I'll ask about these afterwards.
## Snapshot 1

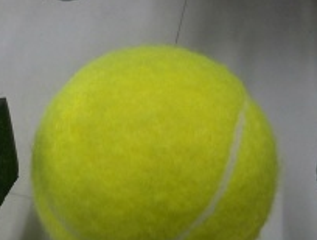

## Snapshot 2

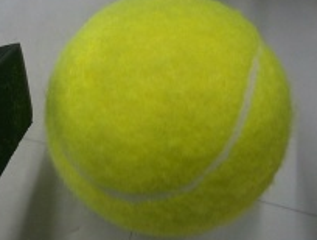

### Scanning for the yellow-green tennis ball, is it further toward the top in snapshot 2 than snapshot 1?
Yes.

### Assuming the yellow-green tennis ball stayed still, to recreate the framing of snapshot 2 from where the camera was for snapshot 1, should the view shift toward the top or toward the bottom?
Toward the bottom.

